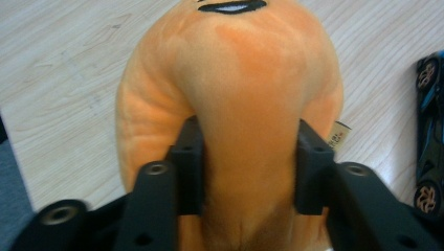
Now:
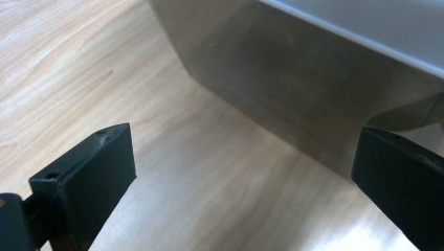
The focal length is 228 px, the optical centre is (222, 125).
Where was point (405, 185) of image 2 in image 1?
on the gripper
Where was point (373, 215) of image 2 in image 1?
out of view
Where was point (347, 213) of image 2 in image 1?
out of view
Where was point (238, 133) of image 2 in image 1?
out of view
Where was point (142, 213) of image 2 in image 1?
out of view
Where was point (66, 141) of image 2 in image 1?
out of view
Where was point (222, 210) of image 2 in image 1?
out of view
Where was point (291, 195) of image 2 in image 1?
out of view
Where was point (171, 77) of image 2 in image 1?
out of view
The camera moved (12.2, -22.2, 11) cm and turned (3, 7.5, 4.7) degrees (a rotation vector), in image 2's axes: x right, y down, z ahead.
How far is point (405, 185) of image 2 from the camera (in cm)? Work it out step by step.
Match in image 1: it moves with the camera, so can't triangulate
Depth ≈ 6.7 cm
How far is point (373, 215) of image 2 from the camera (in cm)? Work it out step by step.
Match in image 1: out of view, so can't triangulate
Depth ≈ 13.8 cm
